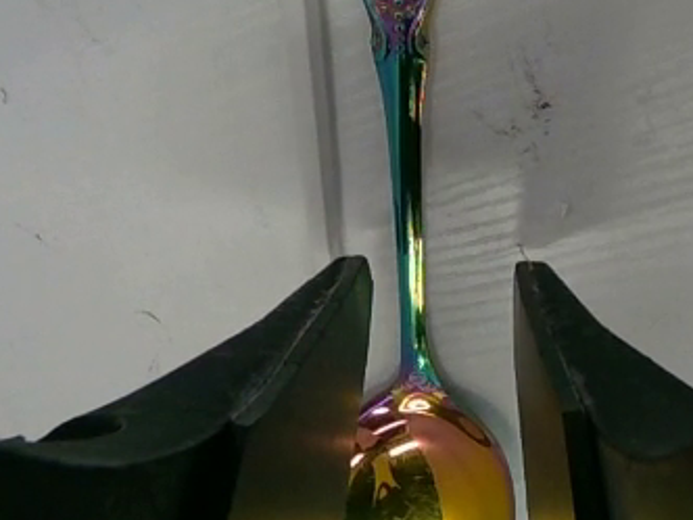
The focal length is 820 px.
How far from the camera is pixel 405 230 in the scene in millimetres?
154

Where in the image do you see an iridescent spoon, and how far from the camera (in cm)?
[397, 46], 13.4 cm

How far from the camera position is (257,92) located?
146 mm

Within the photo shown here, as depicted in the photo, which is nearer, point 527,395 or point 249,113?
point 527,395

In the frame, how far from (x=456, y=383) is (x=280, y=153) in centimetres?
6.2

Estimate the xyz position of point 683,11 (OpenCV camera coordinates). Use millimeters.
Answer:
(53, -39, 121)

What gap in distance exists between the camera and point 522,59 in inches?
5.18

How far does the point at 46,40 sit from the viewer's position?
149 millimetres

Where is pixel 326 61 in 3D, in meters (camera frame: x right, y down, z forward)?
(-0.003, -0.034, 0.139)

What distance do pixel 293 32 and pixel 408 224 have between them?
1.60 inches

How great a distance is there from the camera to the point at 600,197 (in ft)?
0.469

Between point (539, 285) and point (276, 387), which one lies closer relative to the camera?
point (276, 387)

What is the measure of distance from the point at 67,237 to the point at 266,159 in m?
0.047

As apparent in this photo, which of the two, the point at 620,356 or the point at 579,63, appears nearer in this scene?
the point at 620,356

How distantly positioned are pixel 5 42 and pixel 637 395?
0.125 meters

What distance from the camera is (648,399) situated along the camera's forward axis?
0.265 ft

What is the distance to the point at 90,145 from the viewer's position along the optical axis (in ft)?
0.523

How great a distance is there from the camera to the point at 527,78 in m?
0.133
